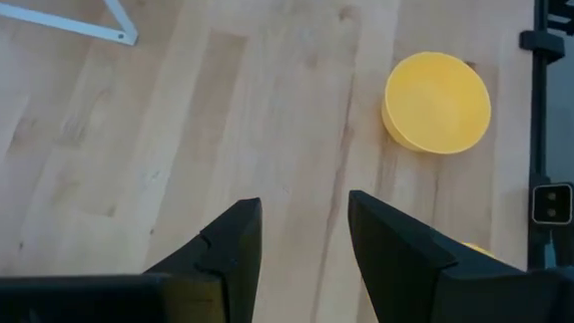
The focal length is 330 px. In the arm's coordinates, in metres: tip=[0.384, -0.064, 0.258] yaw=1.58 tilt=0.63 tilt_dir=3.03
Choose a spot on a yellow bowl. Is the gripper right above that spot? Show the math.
Yellow bowl: pixel (435, 108)
Going straight down, the gripper lands at: (261, 228)
Offset right in the image ≈ 0.212 m
Offset up in the image ≈ 0.141 m
Image right, in the arm's axes = (cos(yaw), sin(yaw)) = (cos(1.58), sin(1.58)) = (-0.009, 1.000)
Image up, in the arm's axes = (-sin(yaw), cos(yaw)) = (-1.000, -0.009)
Move = offset right × image right + offset up × image up = 0.212 × (-0.009, 1.000) + 0.141 × (-1.000, -0.009) = (-0.143, 0.211) m
New position = tip + move = (0.384, -0.064) + (-0.143, 0.211) = (0.241, 0.147) m
Length of the move = √((-0.143)² + 0.211²) = 0.255 m
Lined up (within 0.02 m)? 0.255 ≥ 0.02, so no
